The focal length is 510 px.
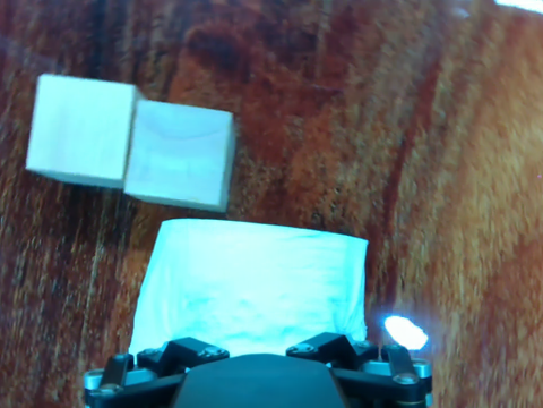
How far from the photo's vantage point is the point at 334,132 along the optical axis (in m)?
0.380

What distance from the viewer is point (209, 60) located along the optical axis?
0.385 m

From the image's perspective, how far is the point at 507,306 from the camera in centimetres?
36.8

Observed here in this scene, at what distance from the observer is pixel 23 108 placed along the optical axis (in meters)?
0.380

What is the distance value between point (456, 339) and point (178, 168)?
22.9 centimetres

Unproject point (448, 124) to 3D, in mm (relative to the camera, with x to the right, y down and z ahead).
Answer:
(130, -59, 381)

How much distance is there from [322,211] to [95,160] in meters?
0.161

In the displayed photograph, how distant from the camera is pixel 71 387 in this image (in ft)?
1.177

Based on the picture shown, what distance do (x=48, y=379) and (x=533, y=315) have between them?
34.8cm

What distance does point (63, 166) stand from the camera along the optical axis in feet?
1.033

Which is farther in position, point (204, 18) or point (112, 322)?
point (204, 18)

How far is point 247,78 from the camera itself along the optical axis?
383 millimetres

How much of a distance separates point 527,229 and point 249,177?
0.205 metres

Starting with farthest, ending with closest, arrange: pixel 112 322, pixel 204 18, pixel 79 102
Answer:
pixel 204 18
pixel 112 322
pixel 79 102

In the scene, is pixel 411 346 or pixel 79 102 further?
pixel 411 346

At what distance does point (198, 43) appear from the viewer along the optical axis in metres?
0.386

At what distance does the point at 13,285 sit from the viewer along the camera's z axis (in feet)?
1.201

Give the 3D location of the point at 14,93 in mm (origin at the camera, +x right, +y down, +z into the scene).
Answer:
(-192, -82, 381)

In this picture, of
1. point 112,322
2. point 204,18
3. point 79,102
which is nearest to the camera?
point 79,102

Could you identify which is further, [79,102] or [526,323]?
[526,323]

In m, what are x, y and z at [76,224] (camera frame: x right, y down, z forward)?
(-0.142, 0.015, 0.371)

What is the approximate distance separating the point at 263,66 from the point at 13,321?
26.0cm
